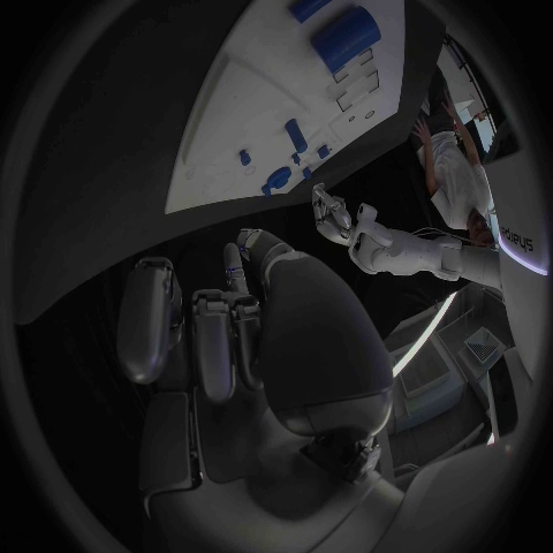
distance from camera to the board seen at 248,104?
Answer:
4.6 inches
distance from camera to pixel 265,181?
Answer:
13.1 inches
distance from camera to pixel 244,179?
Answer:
10.9 inches
